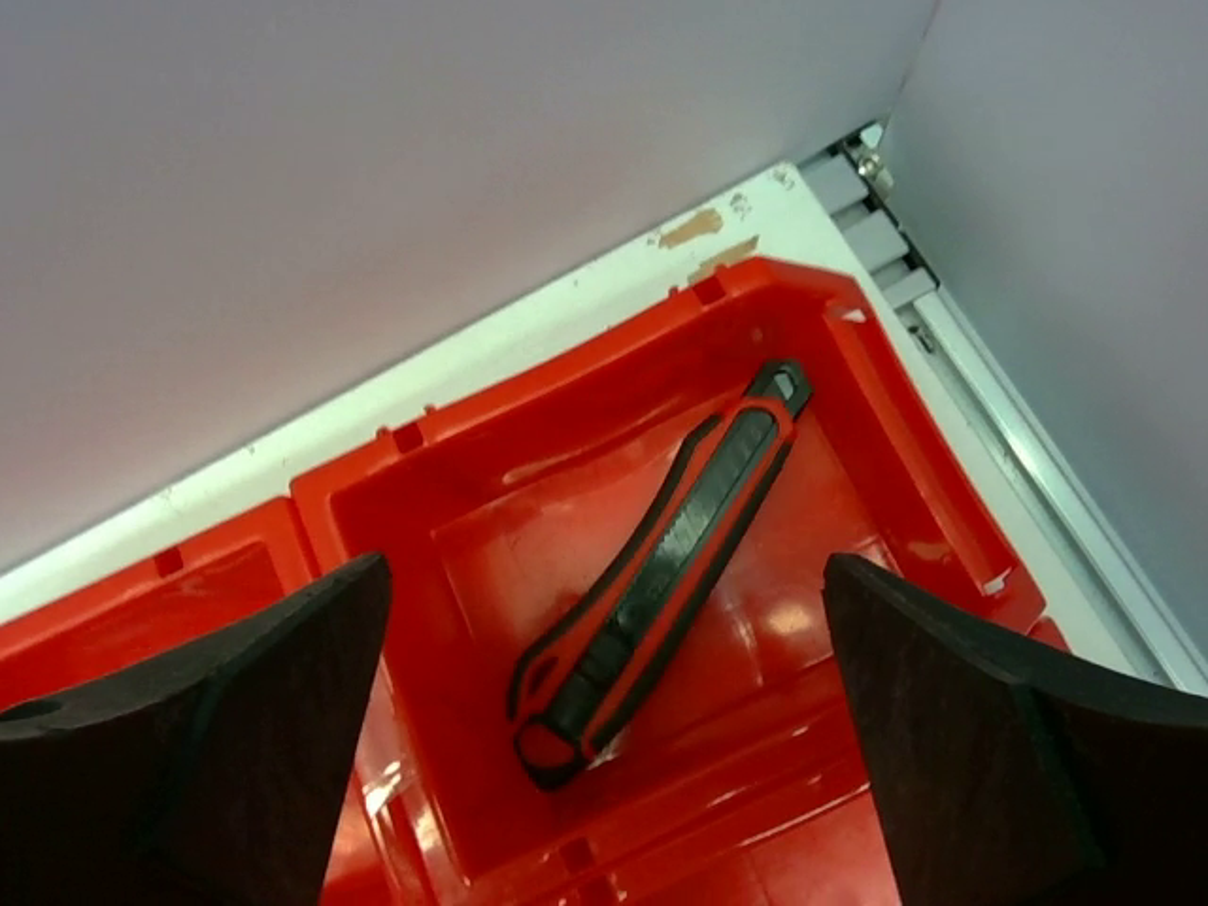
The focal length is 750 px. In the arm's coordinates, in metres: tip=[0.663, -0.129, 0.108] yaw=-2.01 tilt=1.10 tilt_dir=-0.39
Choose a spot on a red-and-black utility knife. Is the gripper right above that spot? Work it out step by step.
Red-and-black utility knife: at (580, 680)
Where the gripper would land: (629, 602)
Error right in the picture ≈ -0.015 m
Error up in the picture ≈ -0.022 m
Picture right, in the arm's axes = (cos(yaw), sin(yaw)) = (cos(-2.01), sin(-2.01)) = (-0.425, -0.905)
Picture up, in the arm's axes = (-sin(yaw), cos(yaw)) = (0.905, -0.425)
Move = error right × picture right + error up × picture up = -0.015 × (-0.425, -0.905) + (-0.022) × (0.905, -0.425) = (-0.014, 0.023) m
Goal = tip + move = (0.663, -0.129) + (-0.014, 0.023) = (0.649, -0.106) m
Distance to move = √((-0.014)² + 0.023²) = 0.027 m
Lined up (within 0.02 m)? 0.027 ≥ 0.02, so no
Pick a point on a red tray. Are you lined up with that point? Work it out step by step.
Red tray: at (497, 501)
Where the gripper would land: (629, 602)
Error right in the picture ≈ -0.047 m
Error up in the picture ≈ 0.037 m
Picture right, in the arm's axes = (cos(yaw), sin(yaw)) = (cos(-2.01), sin(-2.01)) = (-0.425, -0.905)
Picture up, in the arm's axes = (-sin(yaw), cos(yaw)) = (0.905, -0.425)
Move = error right × picture right + error up × picture up = -0.047 × (-0.425, -0.905) + 0.037 × (0.905, -0.425) = (0.053, 0.027) m
Goal = tip + move = (0.663, -0.129) + (0.053, 0.027) = (0.716, -0.102) m
Distance to move = √(0.053² + 0.027²) = 0.059 m
Lined up (within 0.02 m)? 0.059 ≥ 0.02, so no
